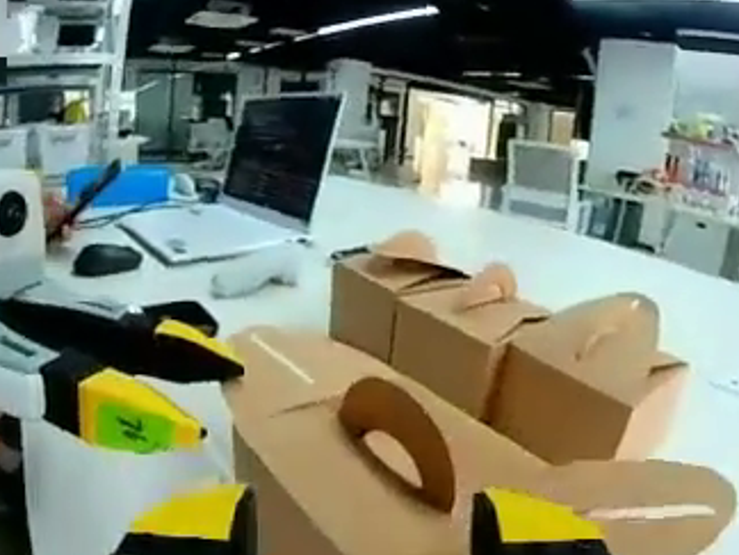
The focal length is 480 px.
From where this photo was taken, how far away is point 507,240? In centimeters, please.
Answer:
100.8 centimeters from the camera.
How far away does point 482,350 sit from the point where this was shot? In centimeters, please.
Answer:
I'd say 29.7 centimeters.
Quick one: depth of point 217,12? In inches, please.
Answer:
193.8 inches or so.
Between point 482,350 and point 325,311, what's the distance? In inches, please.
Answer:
I'd say 10.5 inches.
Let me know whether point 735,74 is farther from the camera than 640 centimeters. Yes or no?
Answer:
no
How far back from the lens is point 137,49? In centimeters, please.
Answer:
It's about 511.4 centimeters away.
